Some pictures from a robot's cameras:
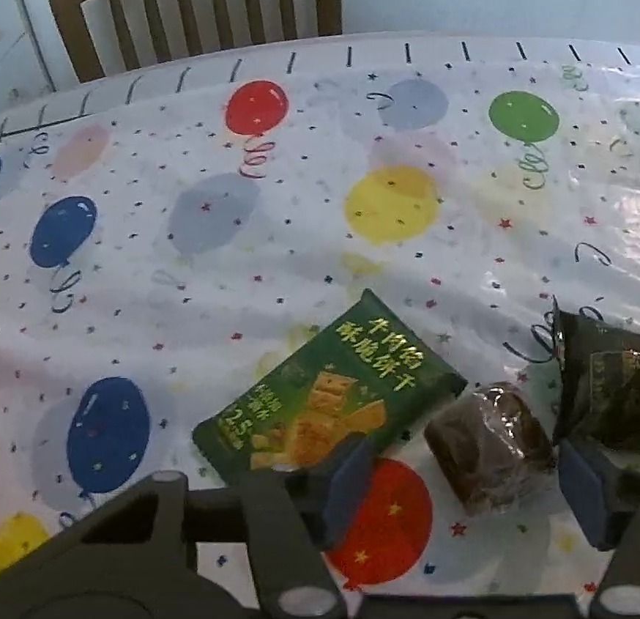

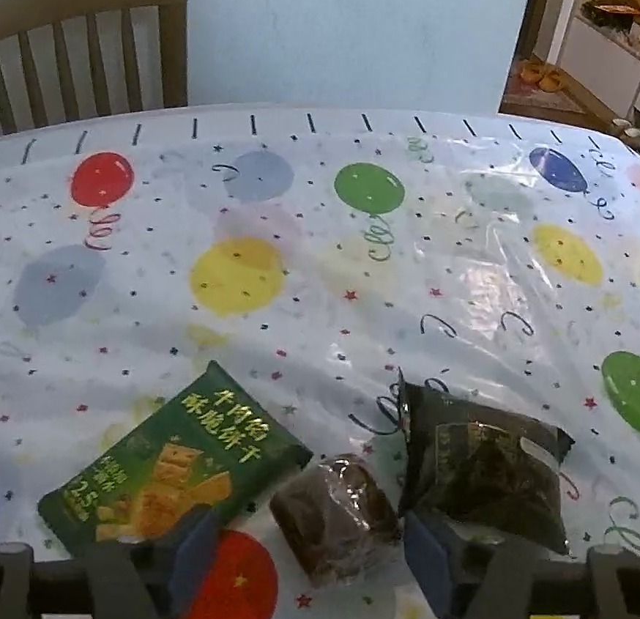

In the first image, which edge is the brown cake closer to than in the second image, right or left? right
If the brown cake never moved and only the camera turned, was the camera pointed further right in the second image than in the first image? yes
